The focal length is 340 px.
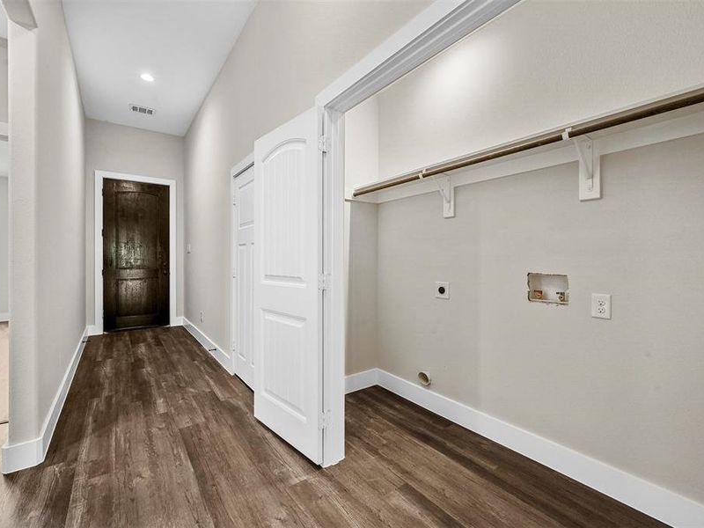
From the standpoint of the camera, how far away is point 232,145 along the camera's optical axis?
350cm

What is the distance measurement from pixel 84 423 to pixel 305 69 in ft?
9.25

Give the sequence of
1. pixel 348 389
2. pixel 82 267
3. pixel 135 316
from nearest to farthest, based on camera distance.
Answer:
pixel 348 389
pixel 82 267
pixel 135 316

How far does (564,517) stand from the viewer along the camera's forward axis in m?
1.53

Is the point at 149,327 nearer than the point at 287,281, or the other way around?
the point at 287,281

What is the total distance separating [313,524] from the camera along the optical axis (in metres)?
1.47

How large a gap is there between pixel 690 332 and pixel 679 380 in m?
0.21

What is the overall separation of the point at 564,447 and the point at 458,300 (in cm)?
99

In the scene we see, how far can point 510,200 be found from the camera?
6.84ft

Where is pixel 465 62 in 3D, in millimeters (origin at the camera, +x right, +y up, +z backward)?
(773, 1376, -2348)

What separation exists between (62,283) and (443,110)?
3.32 meters

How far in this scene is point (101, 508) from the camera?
1.56 meters

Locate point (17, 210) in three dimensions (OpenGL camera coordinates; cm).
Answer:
(-176, 28, -178)

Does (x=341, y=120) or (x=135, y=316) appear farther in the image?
(x=135, y=316)

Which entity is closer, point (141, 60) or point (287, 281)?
point (287, 281)

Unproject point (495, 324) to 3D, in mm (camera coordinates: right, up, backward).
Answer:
(906, -381, -2180)

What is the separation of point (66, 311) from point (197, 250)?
1.95 meters

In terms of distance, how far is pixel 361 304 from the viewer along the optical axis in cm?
305

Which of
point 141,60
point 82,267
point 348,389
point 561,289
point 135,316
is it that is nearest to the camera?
point 561,289

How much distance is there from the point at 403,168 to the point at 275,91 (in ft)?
3.79

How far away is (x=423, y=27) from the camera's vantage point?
133 cm

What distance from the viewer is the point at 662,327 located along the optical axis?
1501 mm

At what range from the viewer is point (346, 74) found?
1.75m
